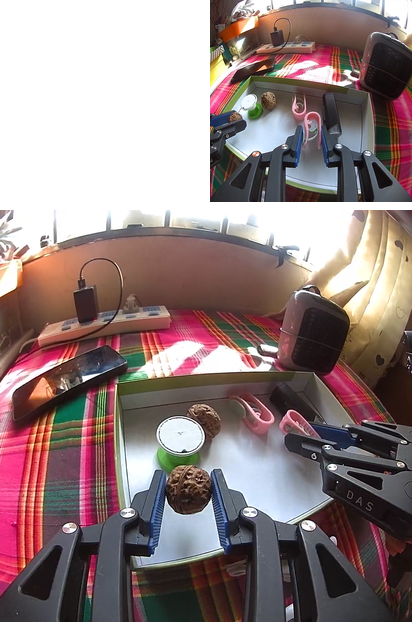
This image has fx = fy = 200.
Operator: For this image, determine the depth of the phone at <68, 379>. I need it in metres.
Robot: Its depth is about 0.188 meters.
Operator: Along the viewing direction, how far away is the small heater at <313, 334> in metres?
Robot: Around 0.239 meters.
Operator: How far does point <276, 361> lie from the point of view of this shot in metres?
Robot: Estimated at 0.303 meters.
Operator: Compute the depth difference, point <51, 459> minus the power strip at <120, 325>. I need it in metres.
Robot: About -0.158 meters.
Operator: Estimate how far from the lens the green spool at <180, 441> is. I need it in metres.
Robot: Estimated at 0.131 meters.
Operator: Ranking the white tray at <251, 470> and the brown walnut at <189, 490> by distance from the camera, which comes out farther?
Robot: The white tray, by depth.
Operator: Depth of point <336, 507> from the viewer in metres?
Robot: About 0.146 meters.
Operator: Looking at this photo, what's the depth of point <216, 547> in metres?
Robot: Roughly 0.114 meters.
